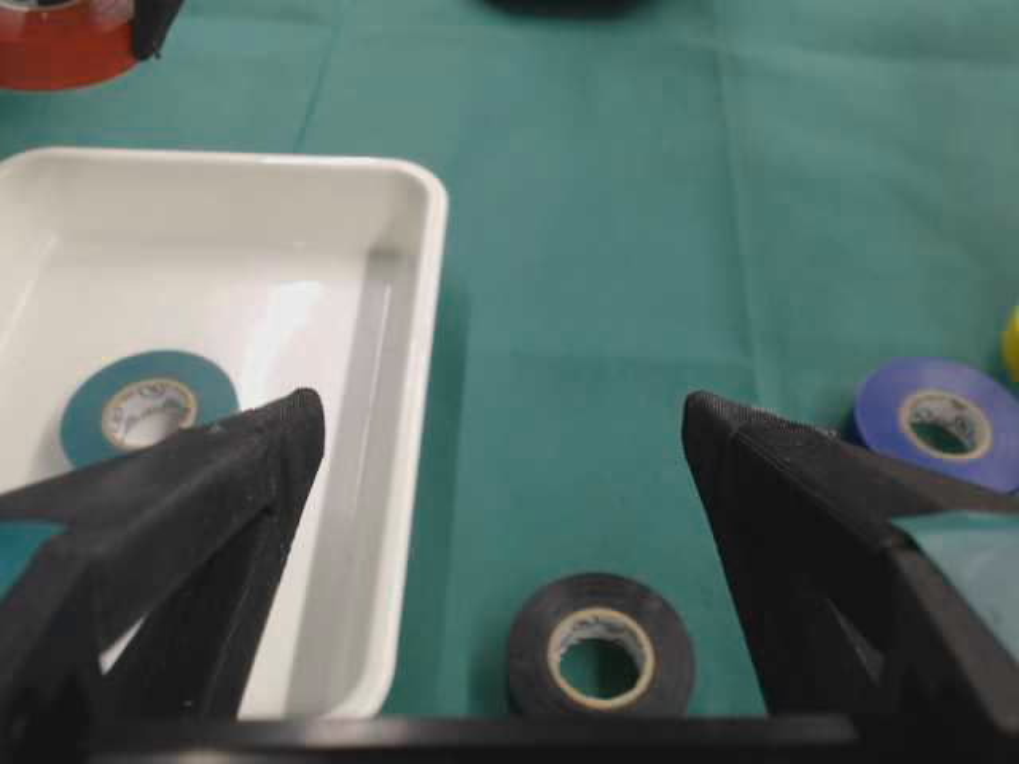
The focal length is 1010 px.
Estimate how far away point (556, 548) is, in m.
0.409
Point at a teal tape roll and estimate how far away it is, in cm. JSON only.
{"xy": [136, 401], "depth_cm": 43.5}
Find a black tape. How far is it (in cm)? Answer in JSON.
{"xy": [596, 605], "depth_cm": 37.3}
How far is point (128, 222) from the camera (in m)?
0.518
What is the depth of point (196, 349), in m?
0.473
